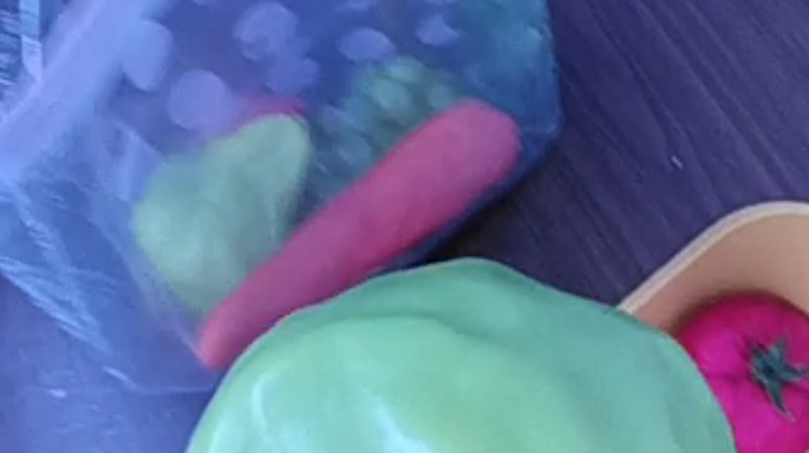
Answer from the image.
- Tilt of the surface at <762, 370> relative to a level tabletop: 3°
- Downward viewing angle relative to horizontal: 67°
